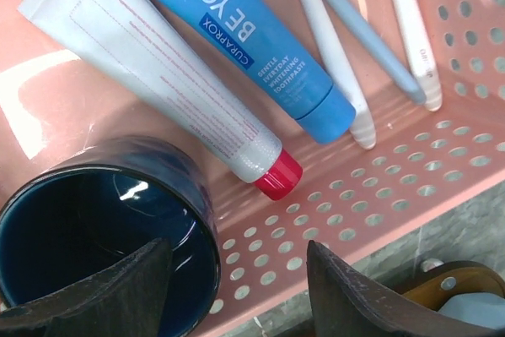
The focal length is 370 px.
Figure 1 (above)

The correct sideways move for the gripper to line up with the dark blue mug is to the left.
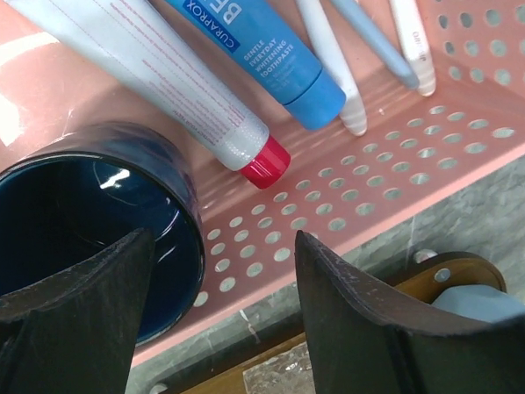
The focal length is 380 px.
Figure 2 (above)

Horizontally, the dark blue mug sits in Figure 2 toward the left.
